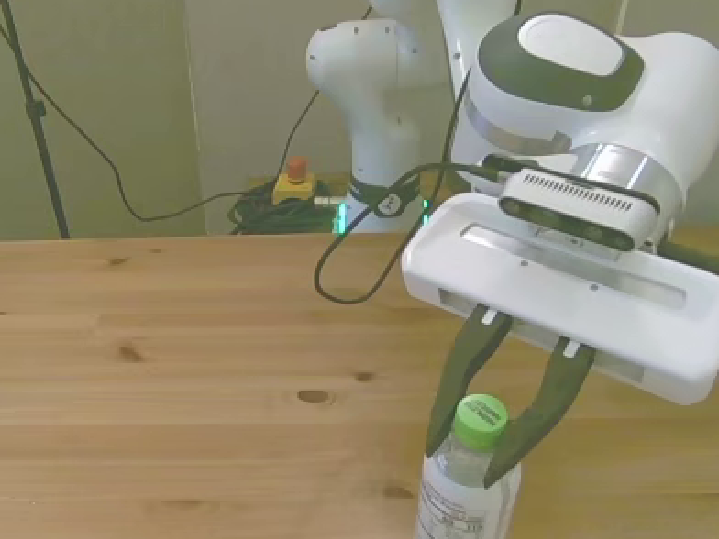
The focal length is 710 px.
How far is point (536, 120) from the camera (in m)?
0.49
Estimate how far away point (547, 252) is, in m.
0.46
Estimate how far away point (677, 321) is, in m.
0.40
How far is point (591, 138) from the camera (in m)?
0.47
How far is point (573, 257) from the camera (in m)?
0.45
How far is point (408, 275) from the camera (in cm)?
48.5
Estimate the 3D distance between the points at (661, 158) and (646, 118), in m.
0.03
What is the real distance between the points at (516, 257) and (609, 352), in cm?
8.4
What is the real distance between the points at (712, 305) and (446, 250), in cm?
15.7
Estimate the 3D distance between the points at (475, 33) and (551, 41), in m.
0.17
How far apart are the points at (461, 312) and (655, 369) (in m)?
0.12
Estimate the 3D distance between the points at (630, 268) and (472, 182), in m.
0.12
